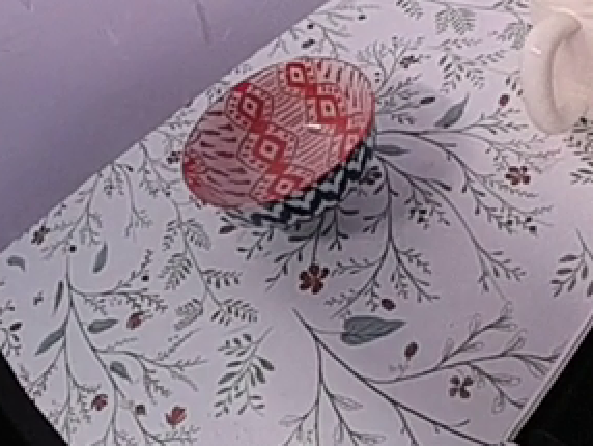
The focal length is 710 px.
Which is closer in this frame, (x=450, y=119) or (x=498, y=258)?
(x=498, y=258)

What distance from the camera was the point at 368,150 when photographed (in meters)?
0.370

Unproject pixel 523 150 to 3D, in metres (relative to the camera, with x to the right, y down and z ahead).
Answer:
(0.128, -0.043, 0.385)

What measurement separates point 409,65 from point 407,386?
24.0cm

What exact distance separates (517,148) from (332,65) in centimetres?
11.6

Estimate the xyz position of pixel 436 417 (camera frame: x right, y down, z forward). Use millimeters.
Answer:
(64, 85, 304)

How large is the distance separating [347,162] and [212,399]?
0.459 feet

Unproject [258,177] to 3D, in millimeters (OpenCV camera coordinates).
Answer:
(-23, -28, 438)

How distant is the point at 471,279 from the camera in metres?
0.344

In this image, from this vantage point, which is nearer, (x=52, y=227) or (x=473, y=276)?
(x=473, y=276)

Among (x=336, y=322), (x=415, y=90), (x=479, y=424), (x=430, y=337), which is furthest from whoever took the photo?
(x=415, y=90)

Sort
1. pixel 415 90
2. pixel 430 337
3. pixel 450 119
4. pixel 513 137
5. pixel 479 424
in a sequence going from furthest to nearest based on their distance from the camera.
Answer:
pixel 415 90 → pixel 450 119 → pixel 513 137 → pixel 430 337 → pixel 479 424

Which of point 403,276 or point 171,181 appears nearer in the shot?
point 403,276

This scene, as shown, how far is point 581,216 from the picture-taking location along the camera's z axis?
0.341 metres

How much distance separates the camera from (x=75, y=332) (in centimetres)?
43.6

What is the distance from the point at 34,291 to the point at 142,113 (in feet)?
0.666

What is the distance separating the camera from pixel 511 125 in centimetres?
40.2

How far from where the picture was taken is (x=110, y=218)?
50.2 cm

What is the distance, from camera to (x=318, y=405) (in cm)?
33.2

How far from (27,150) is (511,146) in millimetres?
394

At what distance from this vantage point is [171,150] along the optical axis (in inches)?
20.70

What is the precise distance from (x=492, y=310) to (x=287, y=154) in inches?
6.87

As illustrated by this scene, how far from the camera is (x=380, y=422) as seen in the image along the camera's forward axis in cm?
31.3
